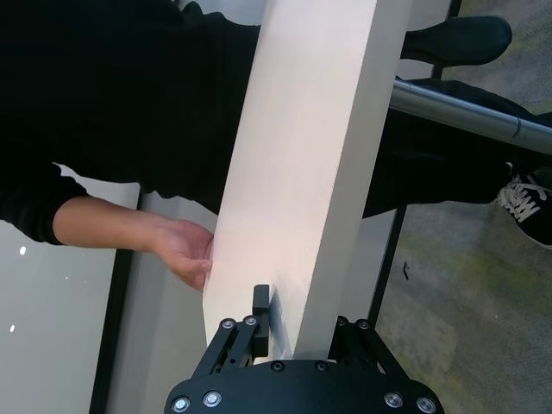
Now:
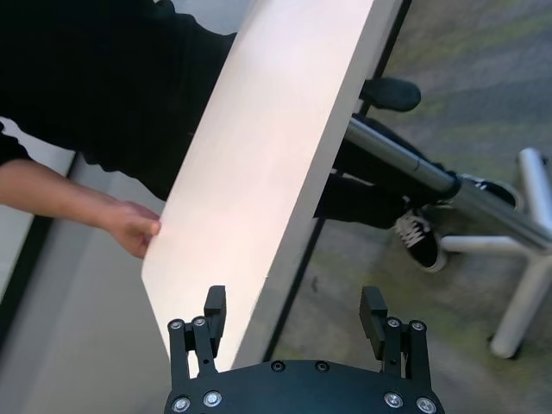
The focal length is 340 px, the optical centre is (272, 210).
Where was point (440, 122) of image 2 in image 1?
[546, 58]
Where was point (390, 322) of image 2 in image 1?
on the gripper
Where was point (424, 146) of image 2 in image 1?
[526, 92]
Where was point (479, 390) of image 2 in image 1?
out of view
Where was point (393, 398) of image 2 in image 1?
on the gripper
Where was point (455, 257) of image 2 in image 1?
out of view
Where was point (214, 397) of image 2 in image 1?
on the gripper
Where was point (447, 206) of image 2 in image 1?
out of view
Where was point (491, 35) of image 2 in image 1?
out of view
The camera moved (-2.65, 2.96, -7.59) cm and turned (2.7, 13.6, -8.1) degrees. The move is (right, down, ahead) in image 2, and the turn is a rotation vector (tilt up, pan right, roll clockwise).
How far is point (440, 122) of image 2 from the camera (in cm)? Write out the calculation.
Same point in image 1: (546, 58)
Lens distortion: small
Corrected for the turn = (546, 58) rotated by (-2.7, -13.6, 8.1) degrees = (443, 125)
Shift in x = 443 - 440 = 3 px, too small to triangulate
Estimated depth: about 113.6 cm
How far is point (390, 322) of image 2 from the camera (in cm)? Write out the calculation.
Same point in image 1: it moves with the camera, so can't triangulate
Estimated depth: about 14.6 cm
